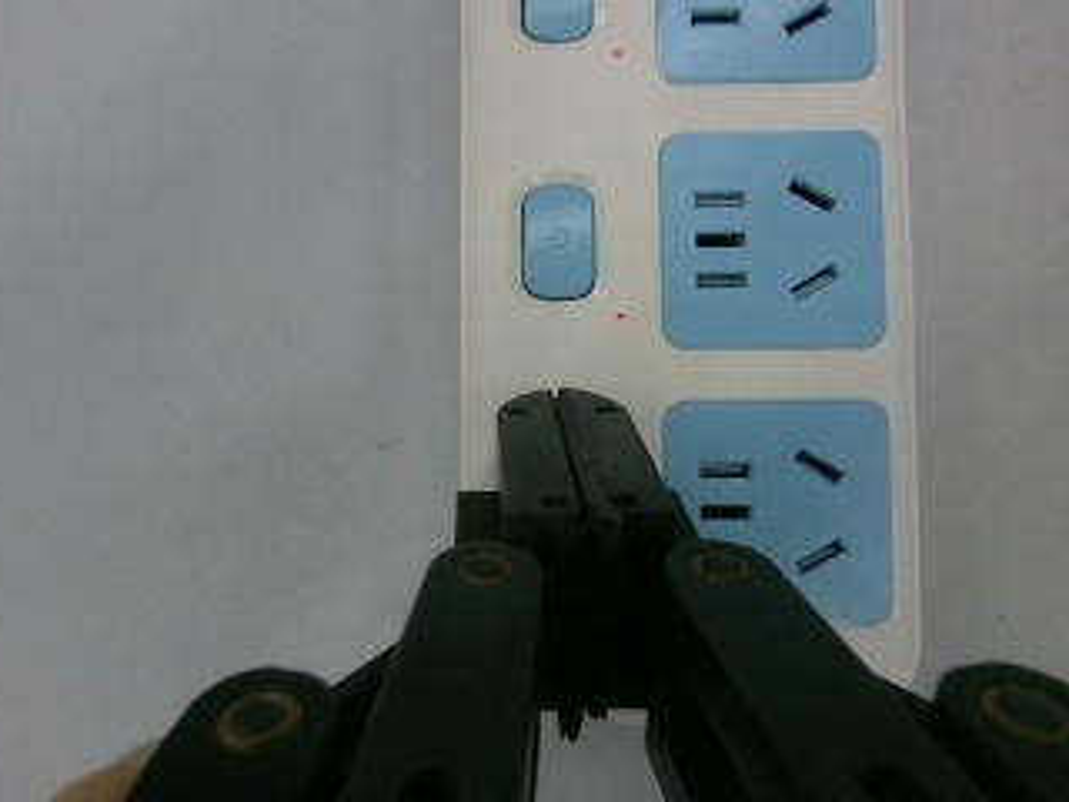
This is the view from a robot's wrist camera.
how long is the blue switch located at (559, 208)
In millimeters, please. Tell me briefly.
18 mm, roughly.
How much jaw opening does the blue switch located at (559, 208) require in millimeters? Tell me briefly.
I'd estimate 11 mm.
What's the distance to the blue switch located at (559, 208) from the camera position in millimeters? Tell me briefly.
The blue switch located at (559, 208) sits about 117 mm away.
